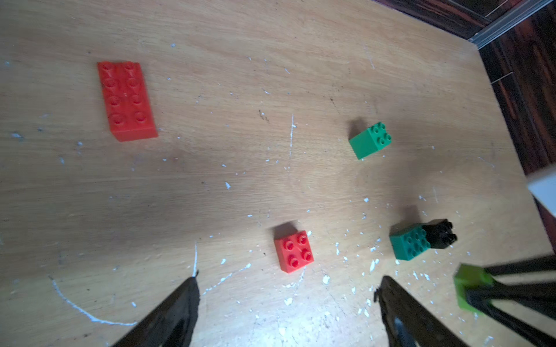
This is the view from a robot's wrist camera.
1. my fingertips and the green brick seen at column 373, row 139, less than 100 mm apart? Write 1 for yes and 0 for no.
0
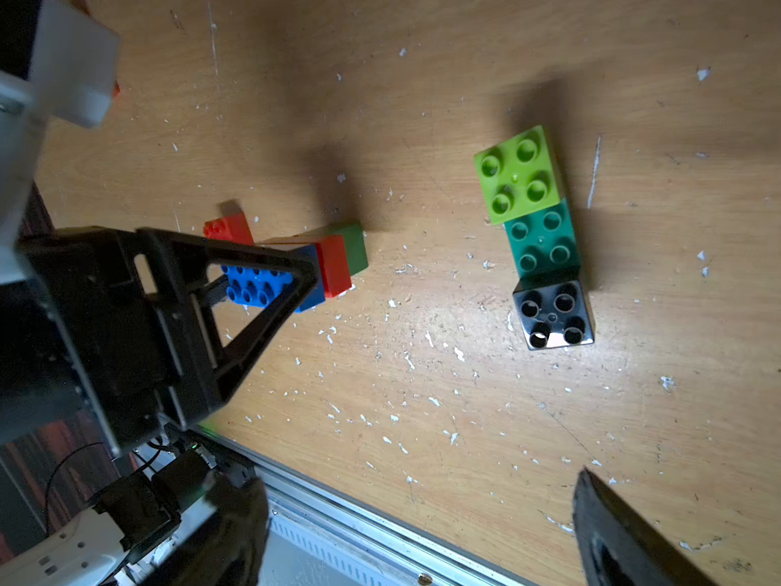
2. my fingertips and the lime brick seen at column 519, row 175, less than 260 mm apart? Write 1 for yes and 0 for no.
1
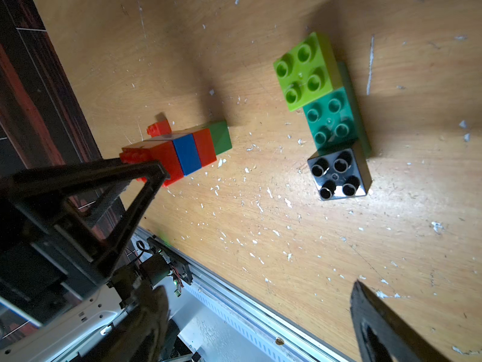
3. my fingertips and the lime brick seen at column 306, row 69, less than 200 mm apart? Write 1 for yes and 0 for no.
1
